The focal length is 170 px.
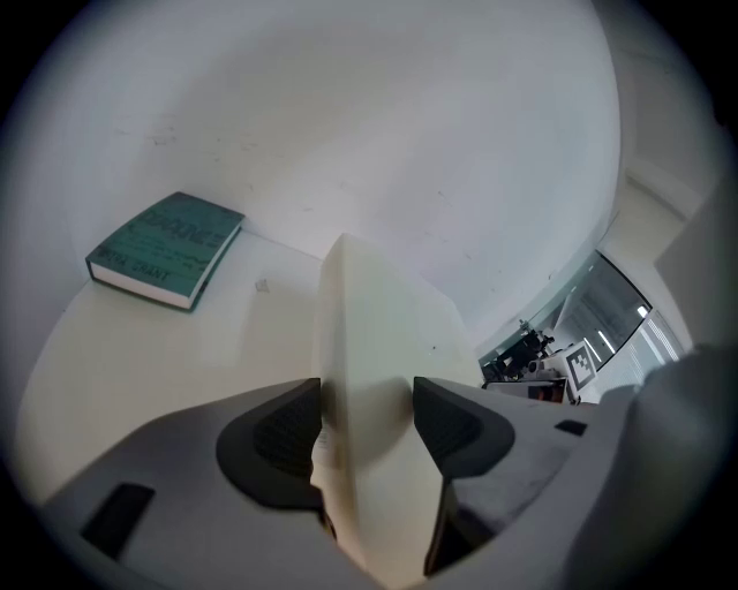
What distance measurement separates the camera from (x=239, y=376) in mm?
162

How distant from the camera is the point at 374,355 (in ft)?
0.333

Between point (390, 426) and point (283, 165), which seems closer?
point (390, 426)

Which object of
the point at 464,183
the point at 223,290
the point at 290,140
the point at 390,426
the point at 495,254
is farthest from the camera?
the point at 495,254

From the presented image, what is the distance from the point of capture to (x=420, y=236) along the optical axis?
480 mm

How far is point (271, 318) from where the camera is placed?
0.798 ft

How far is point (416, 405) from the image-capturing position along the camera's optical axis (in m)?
0.088

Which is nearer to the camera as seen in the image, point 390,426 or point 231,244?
point 390,426

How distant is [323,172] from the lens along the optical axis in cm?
30.6

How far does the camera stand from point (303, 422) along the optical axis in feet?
0.223

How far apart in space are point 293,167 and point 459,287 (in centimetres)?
72.3

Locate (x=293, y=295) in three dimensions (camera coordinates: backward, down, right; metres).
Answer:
(-0.303, 0.001, -0.137)

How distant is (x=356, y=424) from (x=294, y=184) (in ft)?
1.314

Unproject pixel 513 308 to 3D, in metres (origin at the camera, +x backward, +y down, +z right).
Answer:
(-1.118, 0.104, 1.120)

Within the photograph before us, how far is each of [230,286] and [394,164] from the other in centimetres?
39.9

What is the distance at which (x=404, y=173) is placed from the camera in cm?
34.6

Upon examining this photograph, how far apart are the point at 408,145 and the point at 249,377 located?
19.45 inches
